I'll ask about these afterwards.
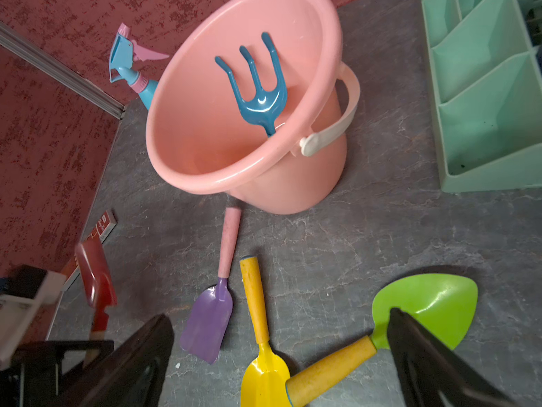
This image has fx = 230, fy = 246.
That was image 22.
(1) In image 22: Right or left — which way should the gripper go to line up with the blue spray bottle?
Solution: Left
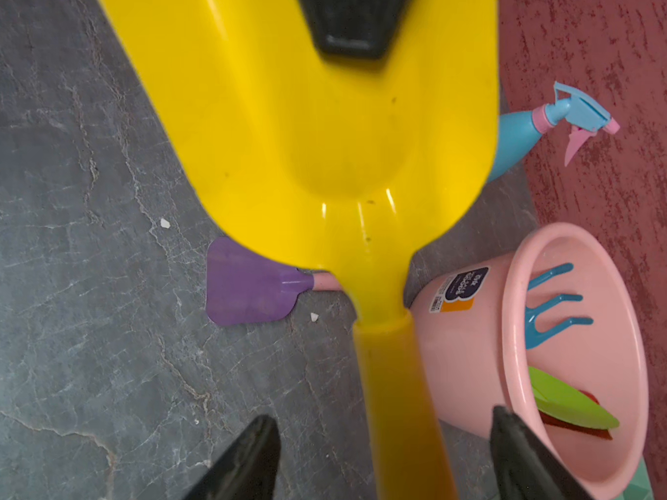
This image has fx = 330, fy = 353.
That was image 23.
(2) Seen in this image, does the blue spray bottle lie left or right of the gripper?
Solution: Right
